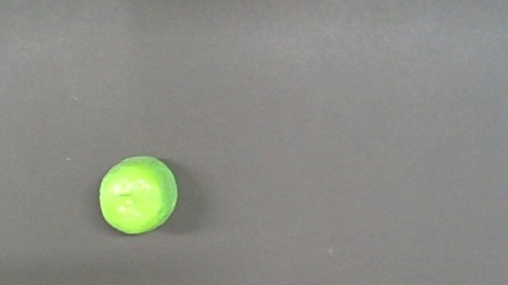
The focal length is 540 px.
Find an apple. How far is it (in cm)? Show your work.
Position in the image: (139, 195)
Opposite edges: (99, 195), (178, 195)
Size in the image = 178 - 99 = 79 px
True size ≈ 7.9 cm
Depth = focal length · true size / size in the image = 540 · 7.9 / 79 = 54.0 cm
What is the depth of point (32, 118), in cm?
55.7
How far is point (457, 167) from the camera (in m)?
0.56
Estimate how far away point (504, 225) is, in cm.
56.6
